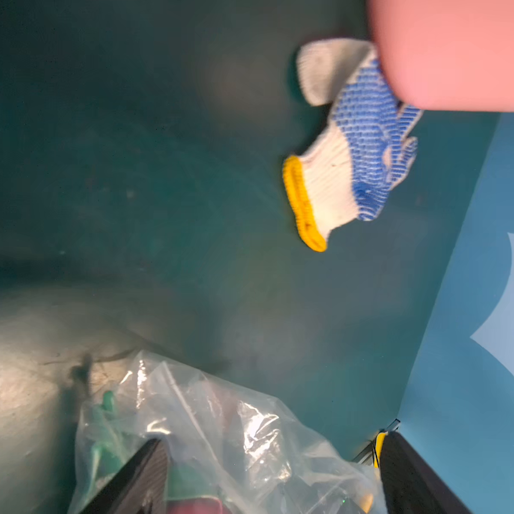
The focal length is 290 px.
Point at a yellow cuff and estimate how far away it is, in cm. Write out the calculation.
Pixel: (312, 238)
Opposite edges: (287, 158), (317, 251)
Apparent size = √((317 - 287)² + (251 - 158)²) = 98 px
Real size ≈ 7.1 cm
Depth = focal length · real size / apparent size = 290 · 7.1 / 98 = 21.0 cm
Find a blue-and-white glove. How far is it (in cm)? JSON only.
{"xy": [341, 179], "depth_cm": 20.0}
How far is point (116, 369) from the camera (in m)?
0.144
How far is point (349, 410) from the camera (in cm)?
41.8
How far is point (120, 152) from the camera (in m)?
0.116
